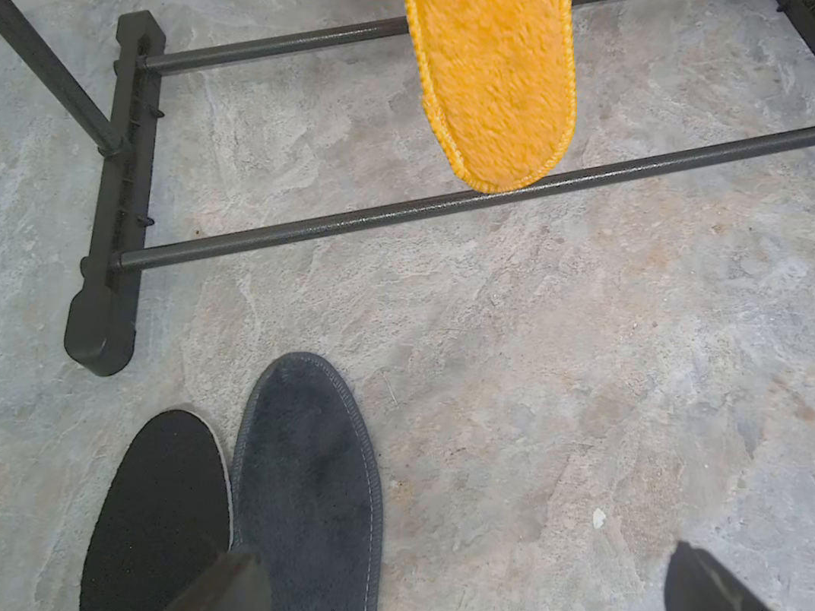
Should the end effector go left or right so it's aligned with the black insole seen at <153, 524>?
With respect to the fingers, the black insole seen at <153, 524> is located on the left.
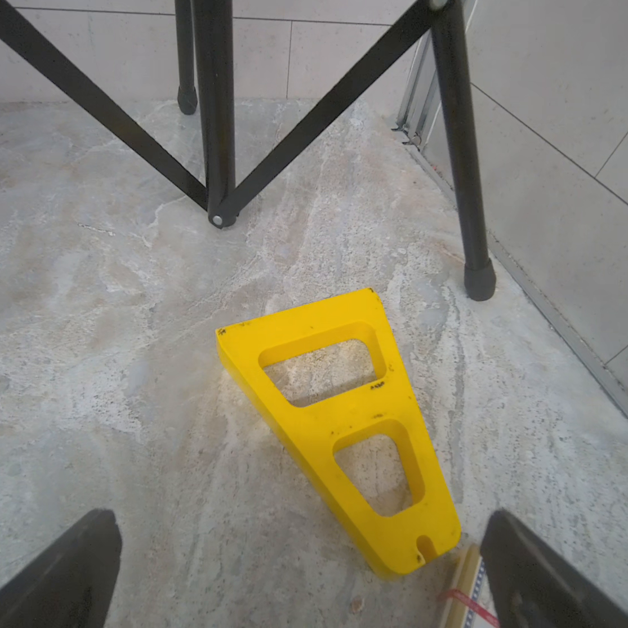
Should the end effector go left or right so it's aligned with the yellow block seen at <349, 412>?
With respect to the fingers, the yellow block seen at <349, 412> is located on the right.
